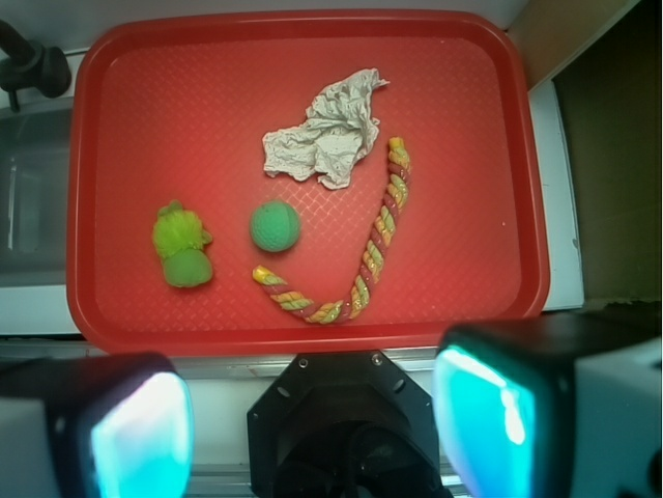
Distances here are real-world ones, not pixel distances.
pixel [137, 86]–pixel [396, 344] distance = 31.1 cm
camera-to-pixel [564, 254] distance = 29.5 cm
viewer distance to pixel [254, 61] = 29.4 cm
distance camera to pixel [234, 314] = 27.6 cm
